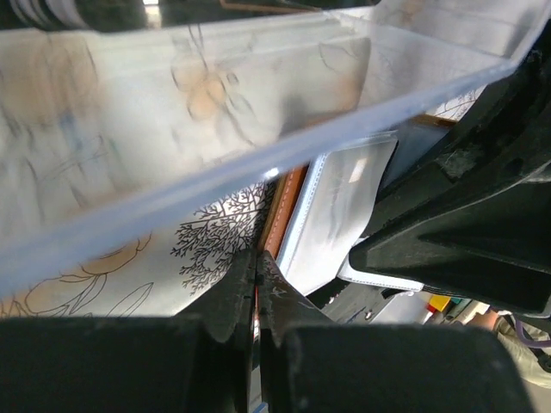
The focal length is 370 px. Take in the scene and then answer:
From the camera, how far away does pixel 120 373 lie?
30 mm

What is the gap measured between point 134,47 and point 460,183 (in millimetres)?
130

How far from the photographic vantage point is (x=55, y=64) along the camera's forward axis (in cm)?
6.7

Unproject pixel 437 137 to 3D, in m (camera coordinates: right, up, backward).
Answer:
(0.079, 0.034, -0.184)

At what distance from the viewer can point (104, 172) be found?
8.6cm

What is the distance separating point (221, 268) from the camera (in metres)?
0.142

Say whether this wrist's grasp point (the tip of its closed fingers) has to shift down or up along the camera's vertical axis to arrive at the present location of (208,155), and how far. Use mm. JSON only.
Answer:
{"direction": "up", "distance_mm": 35}

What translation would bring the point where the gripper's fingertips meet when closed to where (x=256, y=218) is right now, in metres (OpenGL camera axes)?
(0.001, 0.016, 0.007)

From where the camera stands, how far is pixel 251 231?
0.144 meters

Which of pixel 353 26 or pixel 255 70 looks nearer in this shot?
pixel 255 70

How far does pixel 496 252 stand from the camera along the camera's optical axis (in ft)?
0.495

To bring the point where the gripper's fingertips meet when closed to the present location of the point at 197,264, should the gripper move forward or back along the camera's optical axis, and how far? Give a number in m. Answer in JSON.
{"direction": "back", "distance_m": 0.019}

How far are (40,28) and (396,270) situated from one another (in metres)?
0.160

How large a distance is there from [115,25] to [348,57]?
0.088m

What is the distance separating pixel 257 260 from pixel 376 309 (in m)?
0.274

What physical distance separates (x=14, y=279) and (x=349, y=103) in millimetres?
128

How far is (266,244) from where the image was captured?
0.148 metres

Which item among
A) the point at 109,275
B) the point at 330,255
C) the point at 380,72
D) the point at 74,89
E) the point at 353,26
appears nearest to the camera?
the point at 74,89

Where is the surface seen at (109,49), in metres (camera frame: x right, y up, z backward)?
(-0.034, 0.032, -0.073)

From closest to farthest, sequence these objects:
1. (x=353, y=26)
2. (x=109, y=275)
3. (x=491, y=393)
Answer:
(x=491, y=393), (x=109, y=275), (x=353, y=26)

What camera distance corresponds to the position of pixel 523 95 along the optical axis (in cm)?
15.6

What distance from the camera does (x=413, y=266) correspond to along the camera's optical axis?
17.3 cm

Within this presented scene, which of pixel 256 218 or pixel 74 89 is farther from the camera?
pixel 256 218

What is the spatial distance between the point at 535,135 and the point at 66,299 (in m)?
0.155

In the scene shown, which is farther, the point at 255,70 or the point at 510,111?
the point at 510,111

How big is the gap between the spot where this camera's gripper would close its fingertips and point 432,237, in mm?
77

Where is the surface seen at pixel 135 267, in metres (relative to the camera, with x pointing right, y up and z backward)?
(-0.042, -0.018, -0.108)
